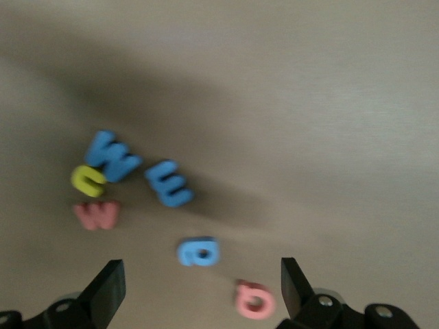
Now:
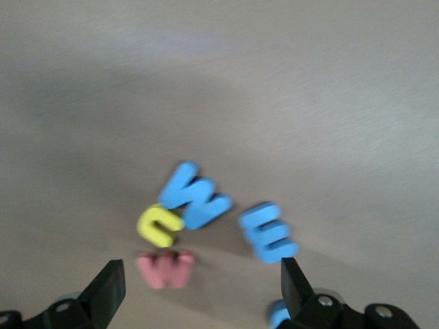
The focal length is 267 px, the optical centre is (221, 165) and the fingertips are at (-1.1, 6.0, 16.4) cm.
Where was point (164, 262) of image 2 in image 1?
[94, 208]
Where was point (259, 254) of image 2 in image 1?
[163, 199]
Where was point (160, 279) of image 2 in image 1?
[91, 222]
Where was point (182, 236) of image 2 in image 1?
[107, 188]
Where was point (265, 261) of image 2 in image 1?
[167, 204]
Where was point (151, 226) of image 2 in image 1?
[81, 180]
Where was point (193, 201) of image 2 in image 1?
[111, 160]
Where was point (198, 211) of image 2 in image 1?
[115, 168]
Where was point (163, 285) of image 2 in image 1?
[94, 226]
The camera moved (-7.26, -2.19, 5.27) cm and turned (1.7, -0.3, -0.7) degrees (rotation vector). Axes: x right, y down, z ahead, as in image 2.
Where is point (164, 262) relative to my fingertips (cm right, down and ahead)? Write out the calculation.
Same point in image 1: (94, 208)
Lens distortion: small
Without the rotation = (94, 208) rotated by (-1.7, 0.3, 0.7) degrees = (94, 214)
Parallax in x = 94 − 164 = -70 px
Pixels from centre = 94 − 221 = -127 px
Depth = (focal length × move right − pixels from centre × move ahead) ÷ parallax = (267 × (-7.26) − (-127) × 5.27) ÷ (-70) = (-1938.42 − (-669.29)) ÷ (-70) = -1269.13 ÷ (-70) = 18.1 cm
Right of the camera = (x − centre x) × depth ÷ focal length = (164 − 221) × 18.1 ÷ 267 = -3.9 cm
Down from the camera = (y − centre y) × depth ÷ focal length = (262 − 165) × 18.1 ÷ 267 = 6.6 cm
Offset = (right, down, depth) − fingertips = (-3.9, 6.6, 18.1) − (-1.1, 6.0, 16.4) = (-2.8, 0.6, 1.7) cm
Between the fingers? no
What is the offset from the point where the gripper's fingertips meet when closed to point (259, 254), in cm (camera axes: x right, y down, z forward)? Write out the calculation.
Same point in image 1: (163, 199)
Lens distortion: small
Without the rotation = (163, 199) rotated by (-1.7, 0.3, 0.7) degrees = (164, 206)
Parallax in x = 164 − 259 = -95 px
Pixels from centre = 164 − 221 = -57 px
Depth = (focal length × move right − pixels from centre × move ahead) ÷ parallax = (267 × (-7.26) − (-57) × 5.27) ÷ (-95) = (-1938.42 − (-300.39)) ÷ (-95) = -1638.03 ÷ (-95) = 17.2 cm
Right of the camera = (x − centre x) × depth ÷ focal length = (259 − 221) × 17.2 ÷ 267 = 2.4 cm
Down from the camera = (y − centre y) × depth ÷ focal length = (254 − 165) × 17.2 ÷ 267 = 5.7 cm
Offset = (right, down, depth) − fingertips = (2.4, 5.7, 17.2) − (-1.1, 6.0, 16.4) = (3.5, -0.3, 0.8) cm
Between the fingers? maybe
